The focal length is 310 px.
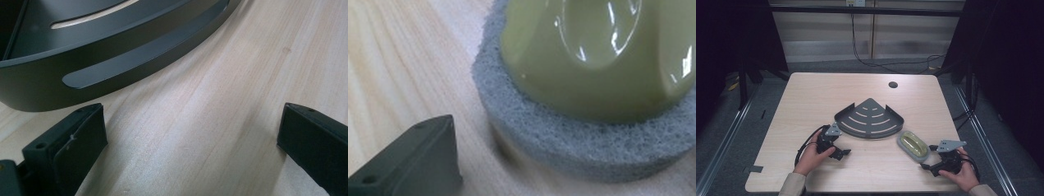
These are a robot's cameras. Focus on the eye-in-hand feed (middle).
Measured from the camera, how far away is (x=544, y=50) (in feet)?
0.254

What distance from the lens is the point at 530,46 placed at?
80 mm

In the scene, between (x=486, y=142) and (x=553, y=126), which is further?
(x=486, y=142)

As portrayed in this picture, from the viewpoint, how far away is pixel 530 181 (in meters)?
0.100

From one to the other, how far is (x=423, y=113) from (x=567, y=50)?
6.5cm

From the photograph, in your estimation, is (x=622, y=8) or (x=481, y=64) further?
(x=481, y=64)

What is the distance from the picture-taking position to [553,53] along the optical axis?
3.00 inches

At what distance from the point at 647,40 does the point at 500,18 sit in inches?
1.87

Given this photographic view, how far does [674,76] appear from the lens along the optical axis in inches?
2.96

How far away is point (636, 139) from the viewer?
0.261 ft

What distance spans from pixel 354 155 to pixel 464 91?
42mm

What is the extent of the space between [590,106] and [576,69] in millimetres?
11

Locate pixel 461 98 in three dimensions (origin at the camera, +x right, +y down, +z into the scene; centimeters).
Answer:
(-2.2, 0.0, 11.9)

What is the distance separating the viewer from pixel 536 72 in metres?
0.080

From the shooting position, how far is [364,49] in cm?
13.5

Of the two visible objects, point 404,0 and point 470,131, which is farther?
point 404,0

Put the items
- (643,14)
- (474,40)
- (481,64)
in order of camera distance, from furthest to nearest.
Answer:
(474,40)
(481,64)
(643,14)

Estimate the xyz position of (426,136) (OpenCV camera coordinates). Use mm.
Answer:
(-23, 9, 78)

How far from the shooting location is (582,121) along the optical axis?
0.083m

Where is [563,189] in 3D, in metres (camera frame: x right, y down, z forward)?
(0.013, 0.029, 0.098)

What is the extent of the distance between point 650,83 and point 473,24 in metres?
0.087

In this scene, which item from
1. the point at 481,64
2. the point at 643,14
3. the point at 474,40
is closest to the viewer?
the point at 643,14
